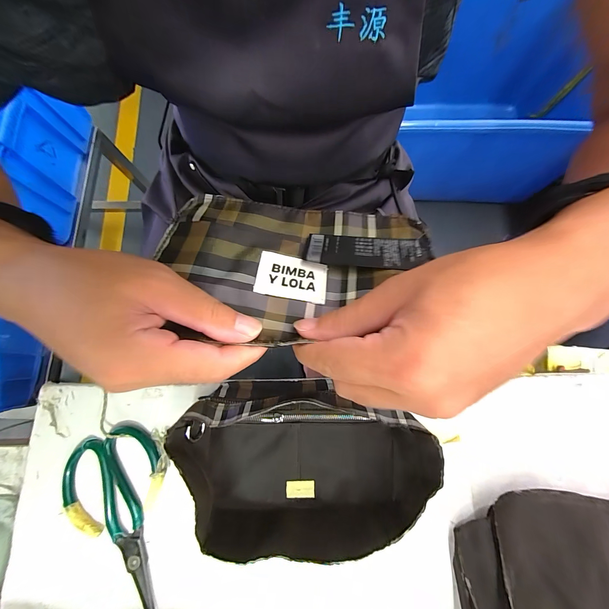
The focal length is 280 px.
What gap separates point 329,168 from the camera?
0.345m

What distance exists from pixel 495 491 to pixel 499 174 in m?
1.056

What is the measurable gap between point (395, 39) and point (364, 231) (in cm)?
12.8

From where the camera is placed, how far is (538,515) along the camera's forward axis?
233 mm

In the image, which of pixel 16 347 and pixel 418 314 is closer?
pixel 418 314

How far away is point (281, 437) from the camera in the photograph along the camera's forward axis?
0.280m

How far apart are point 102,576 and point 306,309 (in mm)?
337

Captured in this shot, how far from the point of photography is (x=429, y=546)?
0.876 feet

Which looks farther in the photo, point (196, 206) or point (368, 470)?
point (368, 470)

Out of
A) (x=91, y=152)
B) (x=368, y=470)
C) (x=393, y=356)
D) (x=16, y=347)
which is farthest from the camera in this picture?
(x=91, y=152)

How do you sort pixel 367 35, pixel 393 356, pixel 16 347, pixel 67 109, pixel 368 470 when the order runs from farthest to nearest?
pixel 67 109 > pixel 16 347 > pixel 368 470 > pixel 367 35 > pixel 393 356

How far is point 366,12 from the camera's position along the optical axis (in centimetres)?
17.9

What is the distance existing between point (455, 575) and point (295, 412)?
0.672 ft

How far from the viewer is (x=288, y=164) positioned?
0.325 m

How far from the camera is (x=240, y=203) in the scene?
23.6cm

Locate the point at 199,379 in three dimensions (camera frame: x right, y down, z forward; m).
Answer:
(-0.055, 0.039, 0.144)

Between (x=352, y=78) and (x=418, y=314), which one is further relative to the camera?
(x=352, y=78)

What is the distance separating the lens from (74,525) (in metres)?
0.261

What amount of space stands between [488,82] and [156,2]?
1366mm

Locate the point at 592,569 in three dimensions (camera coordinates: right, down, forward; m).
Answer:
(0.222, 0.204, 0.214)

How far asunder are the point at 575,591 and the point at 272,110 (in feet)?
1.495

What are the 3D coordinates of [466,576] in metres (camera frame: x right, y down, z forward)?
(0.142, 0.239, 0.243)

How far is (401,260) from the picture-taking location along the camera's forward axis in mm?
197
